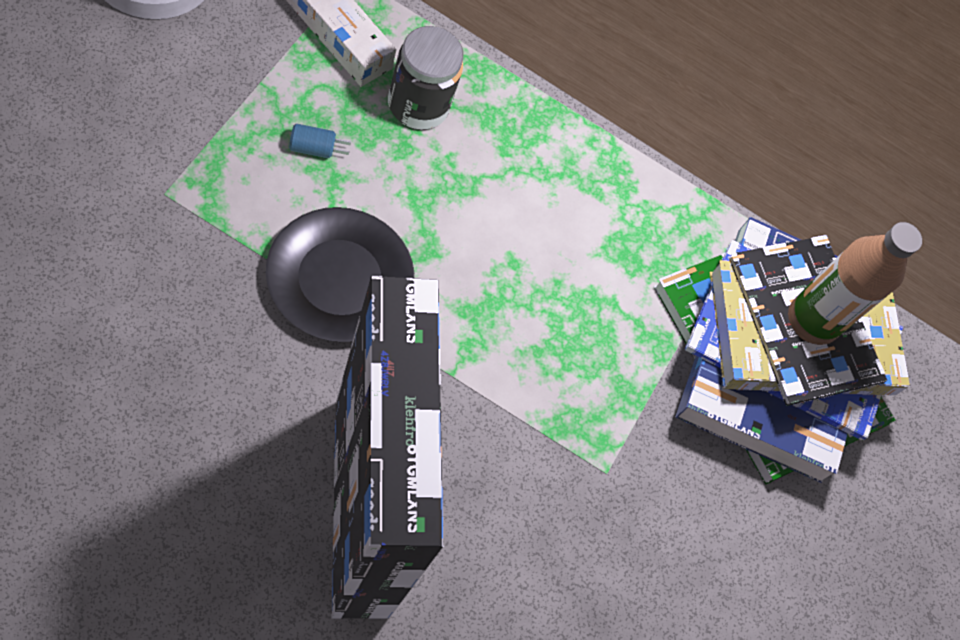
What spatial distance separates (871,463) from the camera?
1338mm

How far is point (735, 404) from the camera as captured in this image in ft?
4.17

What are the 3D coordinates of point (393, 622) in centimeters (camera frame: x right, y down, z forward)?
(-8.2, 28.8, 116.7)

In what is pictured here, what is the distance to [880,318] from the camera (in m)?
1.30

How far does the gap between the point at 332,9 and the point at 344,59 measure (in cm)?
5.7

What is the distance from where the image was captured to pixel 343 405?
115.2cm

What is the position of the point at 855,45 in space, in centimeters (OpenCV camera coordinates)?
(84.1, -61.5, 274.1)

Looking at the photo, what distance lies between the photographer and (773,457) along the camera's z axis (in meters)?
1.29

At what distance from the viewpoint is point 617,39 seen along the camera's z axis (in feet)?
8.57

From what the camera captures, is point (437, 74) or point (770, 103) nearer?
point (437, 74)

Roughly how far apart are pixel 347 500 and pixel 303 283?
0.985 feet

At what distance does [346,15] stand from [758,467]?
0.68m

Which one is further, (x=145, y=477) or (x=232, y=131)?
(x=232, y=131)

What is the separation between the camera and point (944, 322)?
249.3cm

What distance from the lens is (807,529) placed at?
1.29 m

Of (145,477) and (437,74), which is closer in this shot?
(145,477)

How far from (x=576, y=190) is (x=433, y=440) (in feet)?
1.80
